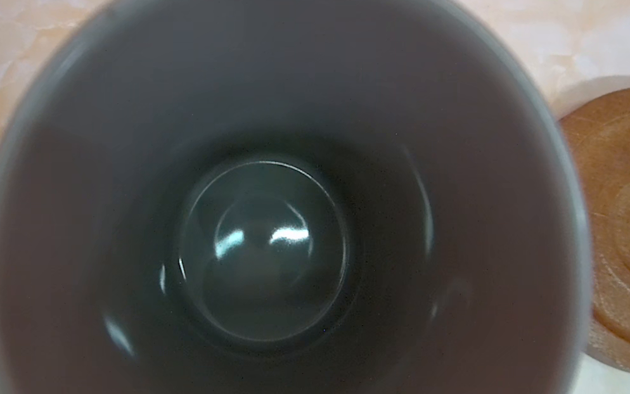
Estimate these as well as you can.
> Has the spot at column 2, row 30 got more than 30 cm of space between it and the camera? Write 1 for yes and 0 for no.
0
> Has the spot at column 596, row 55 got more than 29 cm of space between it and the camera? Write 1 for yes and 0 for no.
0
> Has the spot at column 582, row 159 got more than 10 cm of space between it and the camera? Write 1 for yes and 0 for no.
1
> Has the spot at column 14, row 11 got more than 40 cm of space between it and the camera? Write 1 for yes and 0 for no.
0
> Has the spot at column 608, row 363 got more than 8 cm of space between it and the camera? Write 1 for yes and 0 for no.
1
